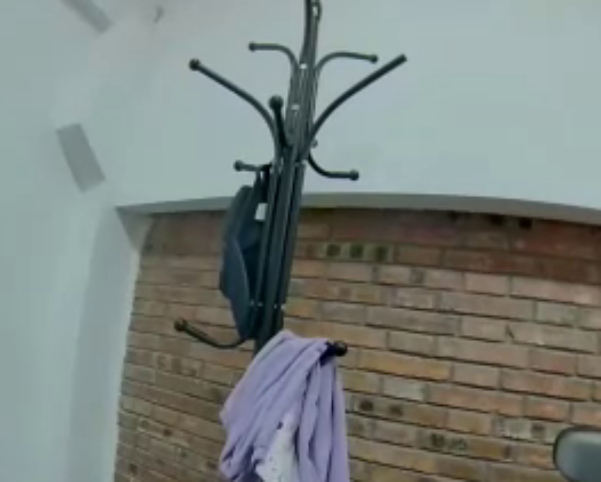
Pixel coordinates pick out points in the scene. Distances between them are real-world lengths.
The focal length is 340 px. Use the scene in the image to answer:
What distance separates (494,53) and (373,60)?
0.391 meters

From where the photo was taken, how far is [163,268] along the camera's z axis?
115.4 centimetres

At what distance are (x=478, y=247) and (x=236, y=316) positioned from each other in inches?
26.02

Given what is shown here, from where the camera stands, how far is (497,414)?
2.296 feet

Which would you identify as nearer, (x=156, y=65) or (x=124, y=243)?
(x=124, y=243)

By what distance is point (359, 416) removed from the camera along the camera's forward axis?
79.6cm

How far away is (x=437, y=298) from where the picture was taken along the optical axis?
33.19 inches

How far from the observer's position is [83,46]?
3.656 feet

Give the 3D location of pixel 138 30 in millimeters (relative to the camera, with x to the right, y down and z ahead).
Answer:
(-641, -901, 1303)

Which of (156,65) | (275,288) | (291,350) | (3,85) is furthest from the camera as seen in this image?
(156,65)

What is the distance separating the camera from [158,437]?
3.108ft

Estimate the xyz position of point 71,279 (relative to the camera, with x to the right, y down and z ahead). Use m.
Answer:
(-0.760, 0.100, 1.014)

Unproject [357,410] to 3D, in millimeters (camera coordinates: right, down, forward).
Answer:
(153, 426, 804)

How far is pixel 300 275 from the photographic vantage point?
0.979 meters

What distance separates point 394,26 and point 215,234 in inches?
33.19

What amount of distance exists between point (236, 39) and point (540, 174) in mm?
1036

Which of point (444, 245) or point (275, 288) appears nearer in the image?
point (275, 288)

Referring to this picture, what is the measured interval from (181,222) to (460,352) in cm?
96.8

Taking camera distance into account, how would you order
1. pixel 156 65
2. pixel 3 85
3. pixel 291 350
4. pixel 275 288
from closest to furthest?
pixel 291 350 < pixel 275 288 < pixel 3 85 < pixel 156 65

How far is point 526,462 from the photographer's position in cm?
63.5

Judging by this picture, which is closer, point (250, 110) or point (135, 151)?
point (250, 110)

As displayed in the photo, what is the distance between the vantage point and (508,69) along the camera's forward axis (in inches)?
33.09

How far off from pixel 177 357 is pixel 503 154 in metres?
1.079
